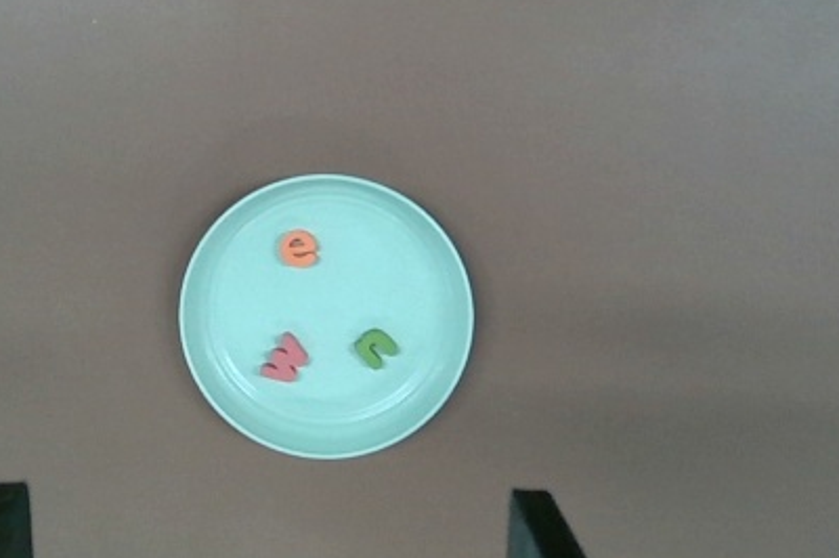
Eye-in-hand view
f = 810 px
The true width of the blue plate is 19.7 cm.
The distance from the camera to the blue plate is 56.3 cm.
